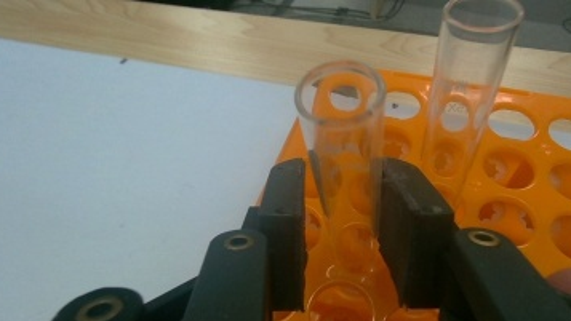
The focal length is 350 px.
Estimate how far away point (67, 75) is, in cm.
25.4
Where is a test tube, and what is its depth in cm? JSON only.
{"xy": [480, 21], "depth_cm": 7.1}
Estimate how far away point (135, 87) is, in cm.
24.2
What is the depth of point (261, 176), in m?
0.192
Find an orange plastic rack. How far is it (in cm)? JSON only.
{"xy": [546, 190], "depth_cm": 12.1}
